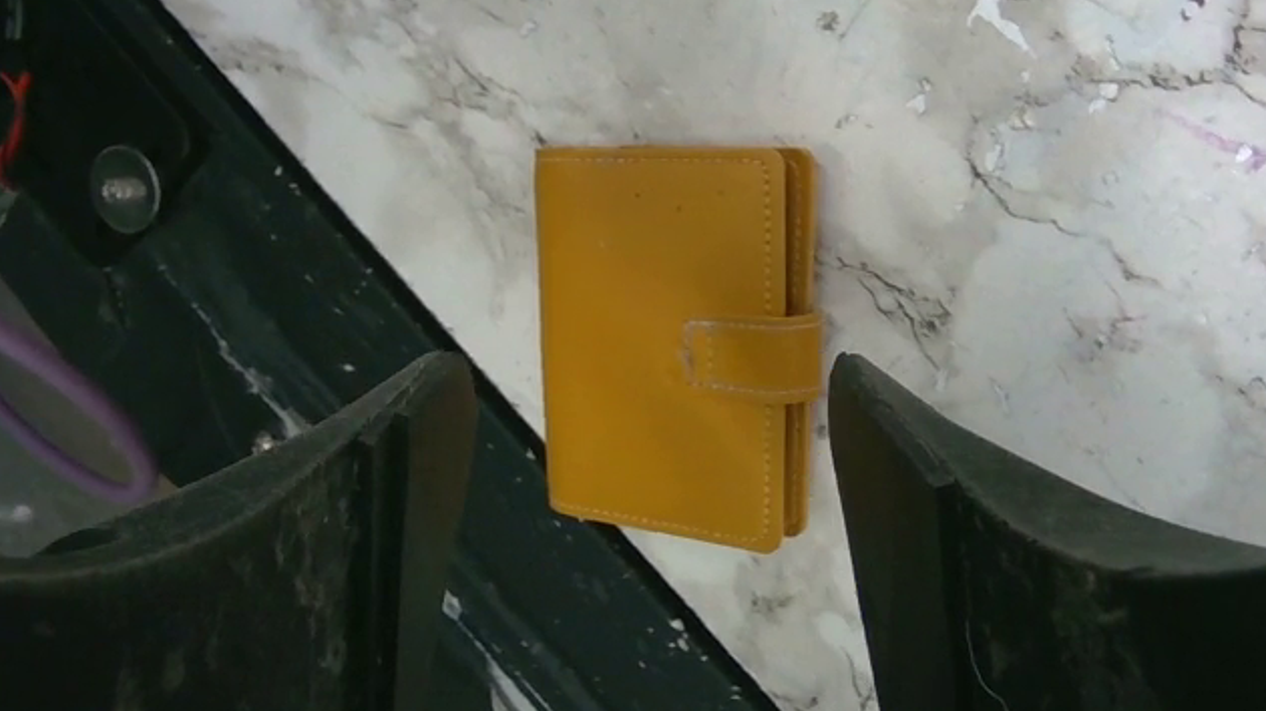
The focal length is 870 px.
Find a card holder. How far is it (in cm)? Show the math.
Position in the image: (676, 225)
Opposite edges: (675, 150), (684, 536)
Apparent size = sqrt((684 - 675)**2 + (536 - 150)**2) = 386 px
Actual size ~ 10.3 cm
Depth = focal length * actual size / apparent size = 870 * 10.3 / 386 = 23.2 cm
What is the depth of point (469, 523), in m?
0.284
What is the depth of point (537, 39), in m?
0.248
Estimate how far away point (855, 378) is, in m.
0.128
